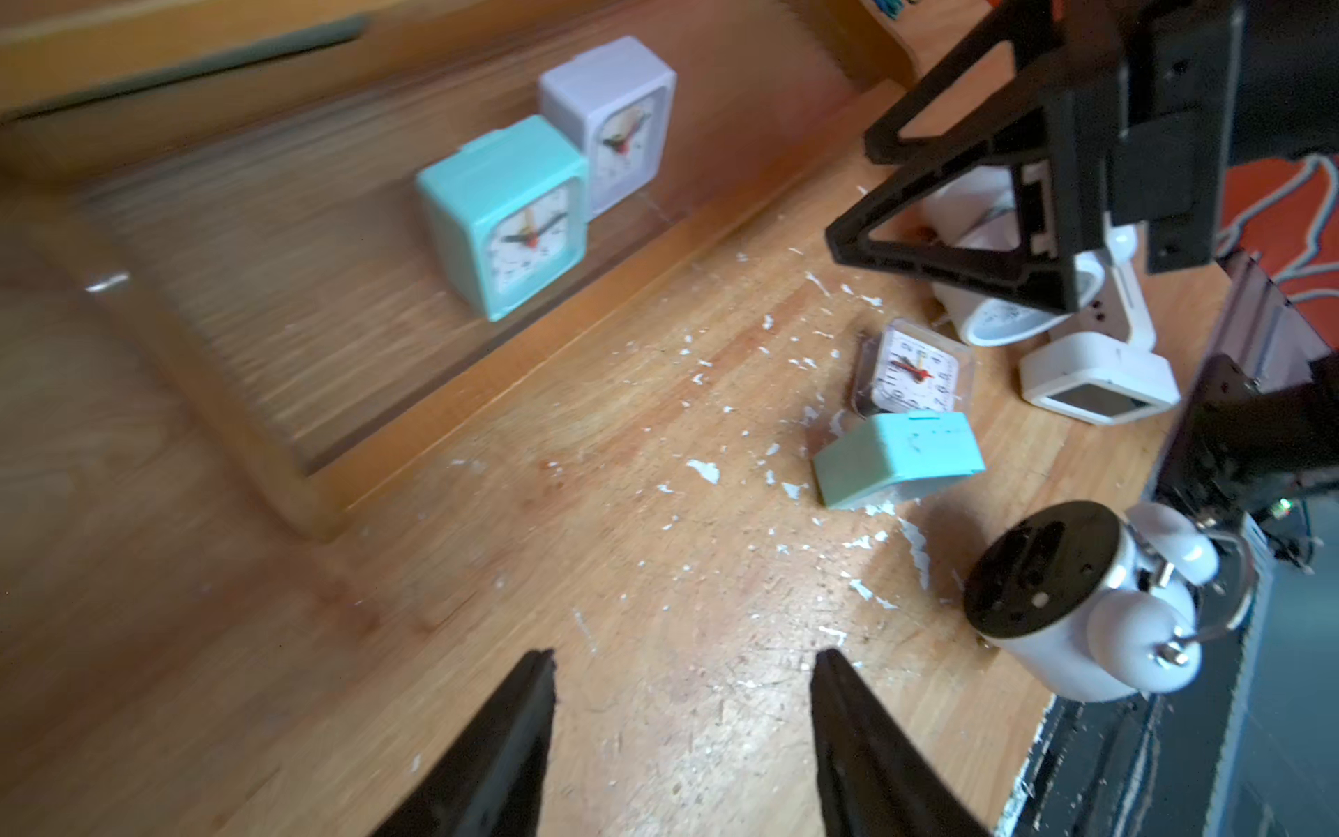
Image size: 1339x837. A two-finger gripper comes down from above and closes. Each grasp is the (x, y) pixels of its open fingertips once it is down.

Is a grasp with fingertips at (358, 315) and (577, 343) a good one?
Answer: No

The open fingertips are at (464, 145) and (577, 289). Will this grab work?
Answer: Yes

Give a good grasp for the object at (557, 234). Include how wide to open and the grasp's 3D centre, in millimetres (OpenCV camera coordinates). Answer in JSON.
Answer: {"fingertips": [[399, 206], [603, 214]], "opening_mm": 86, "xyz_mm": [-74, -81, 208]}

